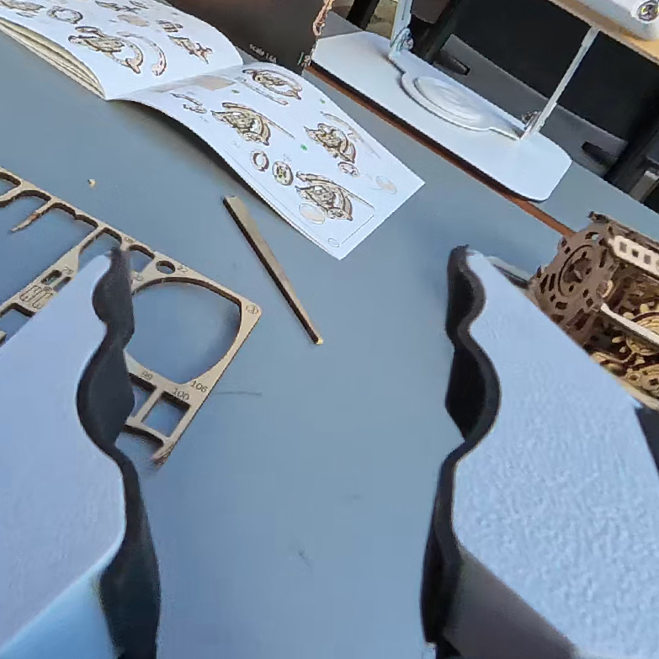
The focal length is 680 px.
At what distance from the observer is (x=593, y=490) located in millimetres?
81

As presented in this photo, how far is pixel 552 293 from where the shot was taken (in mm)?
313

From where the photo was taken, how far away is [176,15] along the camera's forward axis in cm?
44.5

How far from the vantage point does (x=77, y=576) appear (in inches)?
2.70

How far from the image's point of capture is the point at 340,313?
300 millimetres
